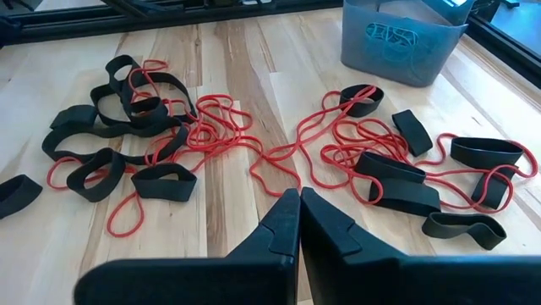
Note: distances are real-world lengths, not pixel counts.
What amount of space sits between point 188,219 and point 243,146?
0.091 meters

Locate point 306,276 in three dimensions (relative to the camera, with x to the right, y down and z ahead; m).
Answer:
(0.023, 0.092, 0.203)

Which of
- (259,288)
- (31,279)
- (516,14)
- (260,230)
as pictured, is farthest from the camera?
(516,14)

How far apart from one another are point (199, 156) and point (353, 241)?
236 millimetres

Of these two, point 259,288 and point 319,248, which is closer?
point 259,288

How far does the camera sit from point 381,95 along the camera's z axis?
30.8 centimetres

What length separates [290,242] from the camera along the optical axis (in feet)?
0.208

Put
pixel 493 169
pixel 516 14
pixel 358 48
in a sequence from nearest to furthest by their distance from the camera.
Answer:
1. pixel 493 169
2. pixel 358 48
3. pixel 516 14

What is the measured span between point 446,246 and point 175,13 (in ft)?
1.622

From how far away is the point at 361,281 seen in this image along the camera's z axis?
0.157ft

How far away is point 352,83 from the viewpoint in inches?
13.77

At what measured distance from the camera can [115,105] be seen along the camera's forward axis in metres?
0.334

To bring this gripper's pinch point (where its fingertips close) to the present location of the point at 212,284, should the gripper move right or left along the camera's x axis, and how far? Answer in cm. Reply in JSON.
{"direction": "left", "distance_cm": 1.9}

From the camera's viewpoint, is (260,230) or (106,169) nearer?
(260,230)

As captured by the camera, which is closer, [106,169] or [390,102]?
[106,169]

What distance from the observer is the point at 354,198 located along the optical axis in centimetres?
24.3

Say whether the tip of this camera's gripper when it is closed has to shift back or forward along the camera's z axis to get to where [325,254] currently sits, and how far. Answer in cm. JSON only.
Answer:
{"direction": "back", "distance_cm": 4.1}

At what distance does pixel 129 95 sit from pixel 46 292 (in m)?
0.215

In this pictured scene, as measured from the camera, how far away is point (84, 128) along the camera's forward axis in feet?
0.975

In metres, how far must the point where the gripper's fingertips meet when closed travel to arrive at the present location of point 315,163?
0.163

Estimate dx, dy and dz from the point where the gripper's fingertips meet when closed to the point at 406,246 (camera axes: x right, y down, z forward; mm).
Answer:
(92, 56, 106)

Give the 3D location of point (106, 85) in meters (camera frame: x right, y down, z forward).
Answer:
(-0.211, -0.083, 0.341)

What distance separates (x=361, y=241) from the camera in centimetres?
6.4

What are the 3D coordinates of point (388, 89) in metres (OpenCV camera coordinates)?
(0.140, -0.079, 0.340)

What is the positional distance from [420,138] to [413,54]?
113mm

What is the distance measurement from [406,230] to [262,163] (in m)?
0.139

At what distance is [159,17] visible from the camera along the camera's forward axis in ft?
1.492
